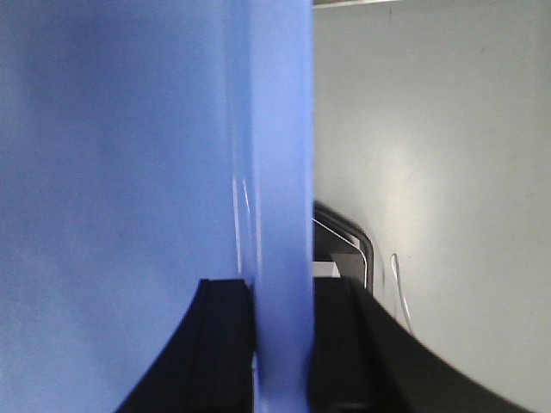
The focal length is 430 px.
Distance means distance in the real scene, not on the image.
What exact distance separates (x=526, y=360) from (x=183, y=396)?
4.399ft

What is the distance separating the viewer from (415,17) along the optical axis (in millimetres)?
1055

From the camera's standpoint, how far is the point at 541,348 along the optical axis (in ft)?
3.45

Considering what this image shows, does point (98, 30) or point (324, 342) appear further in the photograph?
point (98, 30)

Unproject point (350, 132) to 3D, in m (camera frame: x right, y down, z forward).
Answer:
(0.186, -0.145, 1.024)

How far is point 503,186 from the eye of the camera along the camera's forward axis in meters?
0.96

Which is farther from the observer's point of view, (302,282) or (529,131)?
(529,131)

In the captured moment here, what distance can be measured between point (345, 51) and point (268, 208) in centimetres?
100.4

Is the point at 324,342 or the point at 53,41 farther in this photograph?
the point at 53,41

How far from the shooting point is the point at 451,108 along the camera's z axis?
85.6 centimetres

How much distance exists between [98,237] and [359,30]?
0.99 meters

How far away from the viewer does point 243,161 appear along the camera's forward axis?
17.7 centimetres

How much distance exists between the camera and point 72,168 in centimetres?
19.2

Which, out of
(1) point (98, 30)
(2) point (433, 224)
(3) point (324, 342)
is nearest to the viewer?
(3) point (324, 342)

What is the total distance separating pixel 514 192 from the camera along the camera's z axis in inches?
38.99

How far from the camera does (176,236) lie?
19.6 cm

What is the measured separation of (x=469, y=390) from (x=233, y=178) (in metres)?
0.14

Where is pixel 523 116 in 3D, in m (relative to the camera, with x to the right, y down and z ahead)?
(0.631, -0.191, 1.080)

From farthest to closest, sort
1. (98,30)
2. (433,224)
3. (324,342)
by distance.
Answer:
(433,224) → (98,30) → (324,342)

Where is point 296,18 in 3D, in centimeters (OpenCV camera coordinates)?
(0.6, -4.3, 10.4)

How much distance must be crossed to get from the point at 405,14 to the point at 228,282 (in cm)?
110.5

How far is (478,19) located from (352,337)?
117.9 cm

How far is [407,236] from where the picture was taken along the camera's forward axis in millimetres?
954
